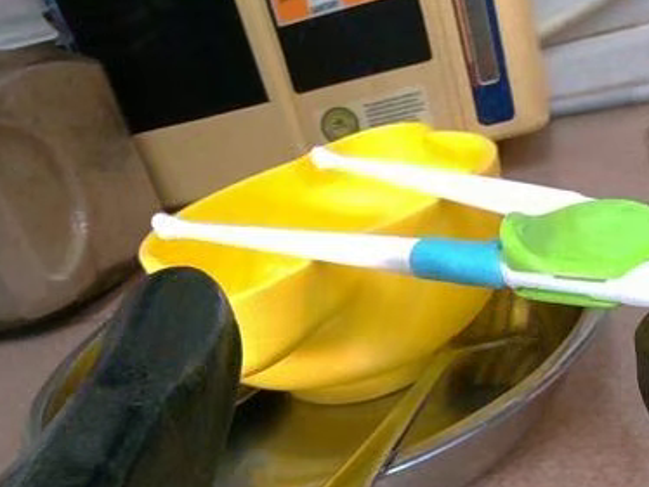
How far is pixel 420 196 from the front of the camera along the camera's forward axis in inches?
6.69

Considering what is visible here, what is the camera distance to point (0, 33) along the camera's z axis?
32.6 centimetres

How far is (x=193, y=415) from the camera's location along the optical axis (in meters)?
0.08

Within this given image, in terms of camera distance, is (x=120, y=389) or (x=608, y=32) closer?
(x=120, y=389)

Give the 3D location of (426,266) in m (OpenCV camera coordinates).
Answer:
(0.018, 0.004, 0.125)

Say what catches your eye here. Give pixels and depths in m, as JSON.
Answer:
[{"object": "bowl", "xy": [313, 311], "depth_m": 0.161}]

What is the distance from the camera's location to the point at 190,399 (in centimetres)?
7.9

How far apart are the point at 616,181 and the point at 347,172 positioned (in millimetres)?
140

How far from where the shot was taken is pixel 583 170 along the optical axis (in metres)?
0.33

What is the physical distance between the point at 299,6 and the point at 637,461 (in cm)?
26.6

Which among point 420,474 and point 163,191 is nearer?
point 420,474

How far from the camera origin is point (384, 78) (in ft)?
1.13

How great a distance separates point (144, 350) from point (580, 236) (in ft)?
0.22

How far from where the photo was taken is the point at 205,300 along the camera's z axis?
97 mm

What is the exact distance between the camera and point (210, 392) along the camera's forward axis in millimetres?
87

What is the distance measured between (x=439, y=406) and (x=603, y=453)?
4.3 cm

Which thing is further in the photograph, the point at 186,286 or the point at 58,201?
the point at 58,201

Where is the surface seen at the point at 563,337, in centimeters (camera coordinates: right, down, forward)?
(5.7, 2.2, 16.0)
